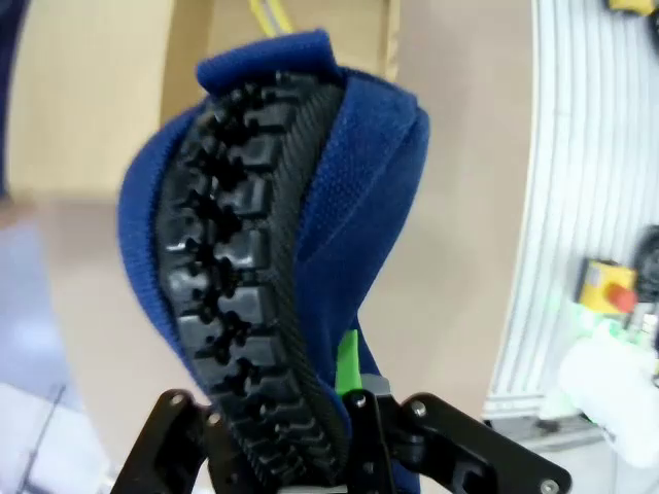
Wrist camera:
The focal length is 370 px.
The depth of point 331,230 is 0.081 metres.
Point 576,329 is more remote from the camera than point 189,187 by 0.473 metres.
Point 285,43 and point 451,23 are 0.334 metres apart.
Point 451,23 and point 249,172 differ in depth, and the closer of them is point 249,172.
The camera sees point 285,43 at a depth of 0.071 metres.
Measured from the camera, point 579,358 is 0.519 metres away.
